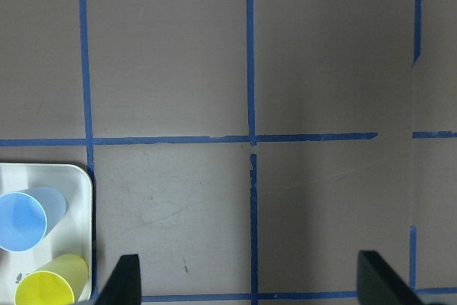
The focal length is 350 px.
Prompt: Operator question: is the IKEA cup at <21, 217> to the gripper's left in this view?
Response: yes

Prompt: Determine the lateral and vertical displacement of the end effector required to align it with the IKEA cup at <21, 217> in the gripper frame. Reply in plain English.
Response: Move 0.288 metres left and 0.096 metres down.

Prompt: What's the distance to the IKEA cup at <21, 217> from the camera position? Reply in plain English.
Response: I'd estimate 0.488 metres.

